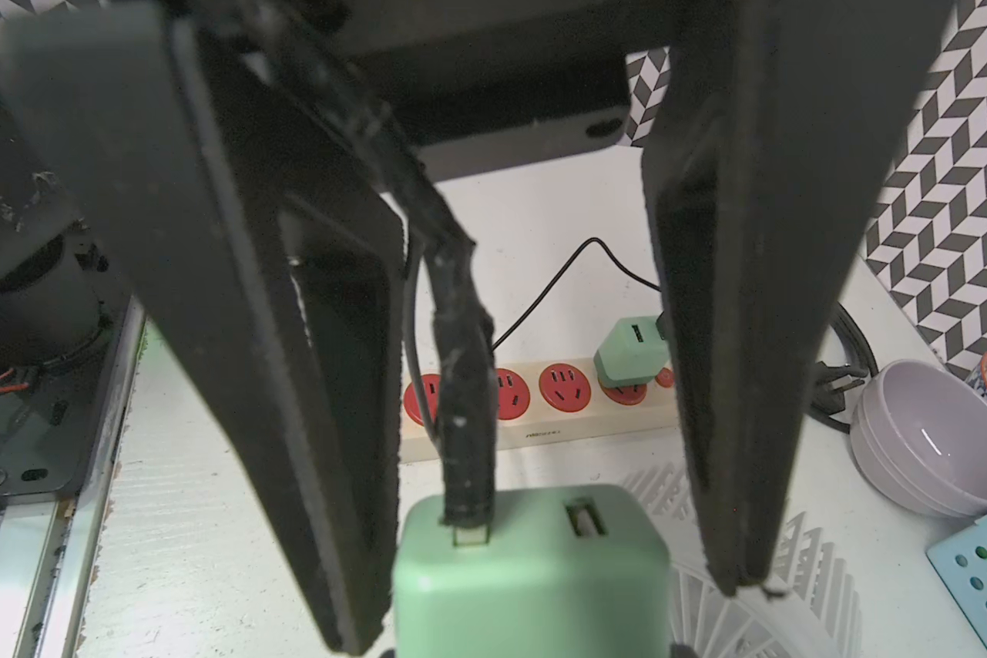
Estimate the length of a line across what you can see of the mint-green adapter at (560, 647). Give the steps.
Actual size ≈ 3.6 cm
Opposite edges: (397, 647), (669, 647)
Size in the image = 669 − 397 = 272 px
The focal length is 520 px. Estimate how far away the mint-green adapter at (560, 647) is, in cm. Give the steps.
Depth = focal length × actual size / size in the image = 520 × 3.6 / 272 = 6.9 cm
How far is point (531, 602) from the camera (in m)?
0.067
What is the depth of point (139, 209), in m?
0.052
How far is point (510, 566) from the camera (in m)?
0.067
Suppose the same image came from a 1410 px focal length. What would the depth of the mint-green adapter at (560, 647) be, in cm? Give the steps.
Depth = focal length × actual size / size in the image = 1410 × 3.6 / 272 = 18.7 cm
